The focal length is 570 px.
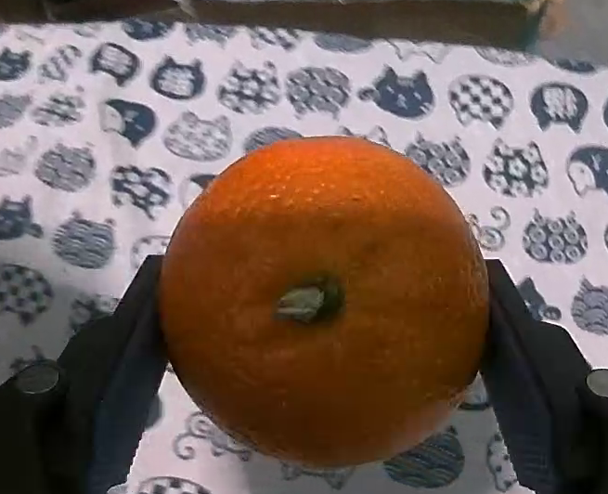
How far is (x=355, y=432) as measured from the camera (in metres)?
0.087

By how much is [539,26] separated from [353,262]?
0.530 m

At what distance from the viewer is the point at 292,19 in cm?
51.0

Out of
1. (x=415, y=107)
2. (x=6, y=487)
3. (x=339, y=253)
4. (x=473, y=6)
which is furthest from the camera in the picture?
(x=473, y=6)

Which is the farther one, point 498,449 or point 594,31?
point 594,31

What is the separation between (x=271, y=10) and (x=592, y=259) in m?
0.362

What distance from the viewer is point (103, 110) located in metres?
0.351

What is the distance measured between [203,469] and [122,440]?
8.35 inches

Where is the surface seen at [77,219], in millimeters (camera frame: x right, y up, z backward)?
(-136, 12, -327)

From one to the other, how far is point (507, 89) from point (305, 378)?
0.313 meters

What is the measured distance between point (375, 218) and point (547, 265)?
0.260m

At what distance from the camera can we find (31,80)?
0.380 metres

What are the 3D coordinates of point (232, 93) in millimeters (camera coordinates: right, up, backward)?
(-48, 100, -365)

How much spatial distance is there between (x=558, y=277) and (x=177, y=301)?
27.2cm

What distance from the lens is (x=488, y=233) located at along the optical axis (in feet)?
1.066

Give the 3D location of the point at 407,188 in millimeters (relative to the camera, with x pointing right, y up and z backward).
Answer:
(17, 9, -92)

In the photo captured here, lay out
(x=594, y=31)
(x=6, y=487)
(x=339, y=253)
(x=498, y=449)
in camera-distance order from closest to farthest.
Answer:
(x=6, y=487), (x=339, y=253), (x=498, y=449), (x=594, y=31)

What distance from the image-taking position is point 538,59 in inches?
13.51

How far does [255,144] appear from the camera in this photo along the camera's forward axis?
13.97 inches

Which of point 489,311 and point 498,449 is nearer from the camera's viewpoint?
point 489,311

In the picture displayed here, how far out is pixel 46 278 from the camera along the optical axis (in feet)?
1.022

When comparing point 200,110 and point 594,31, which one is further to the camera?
point 594,31

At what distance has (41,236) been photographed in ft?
1.048
